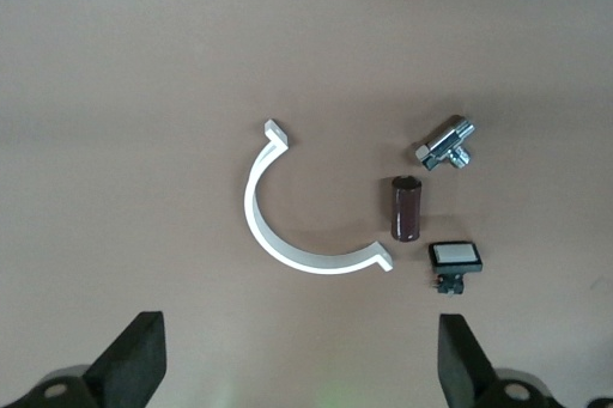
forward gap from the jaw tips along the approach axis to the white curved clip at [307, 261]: 323 millimetres
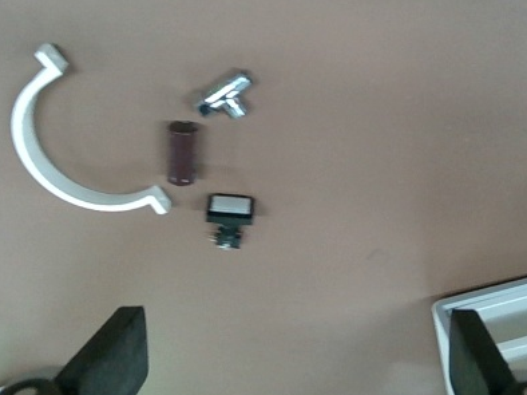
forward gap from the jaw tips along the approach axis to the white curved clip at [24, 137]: 341 millimetres
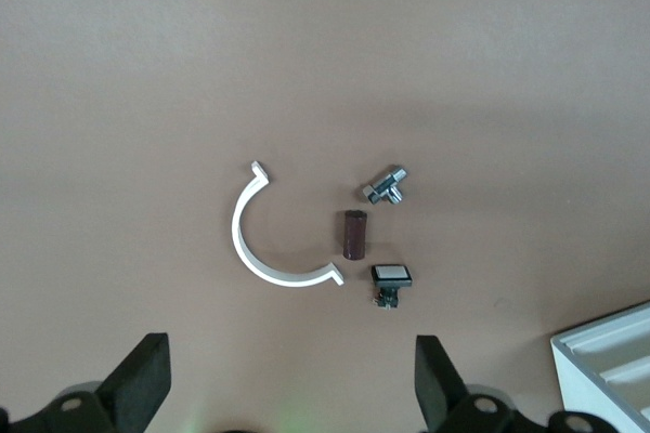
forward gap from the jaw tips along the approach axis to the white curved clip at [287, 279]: 398 millimetres
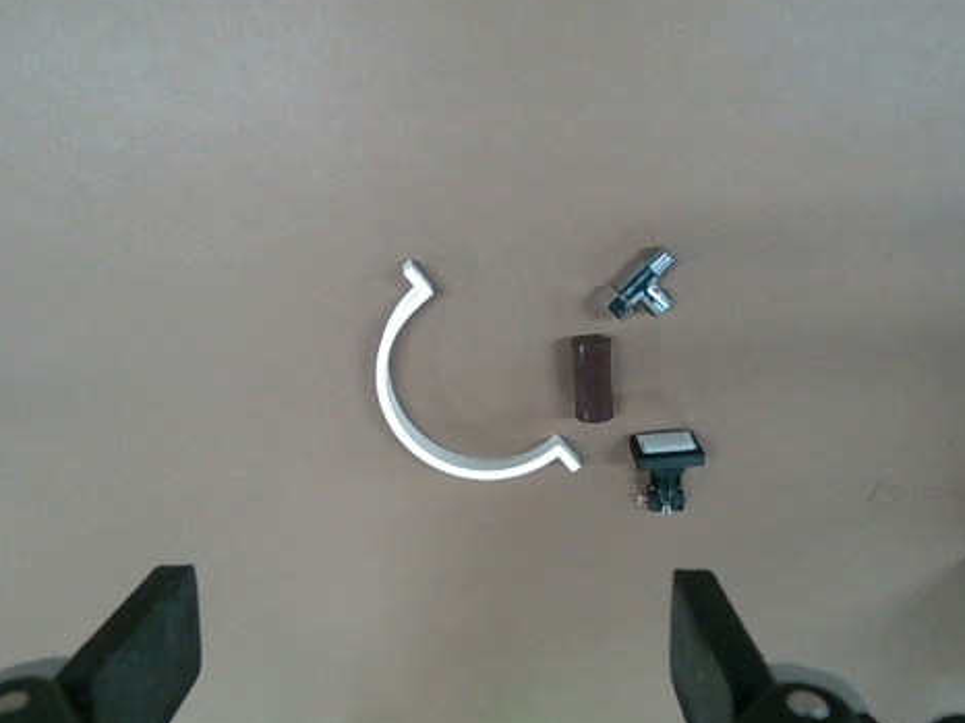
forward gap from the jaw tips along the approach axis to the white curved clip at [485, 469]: 437 millimetres
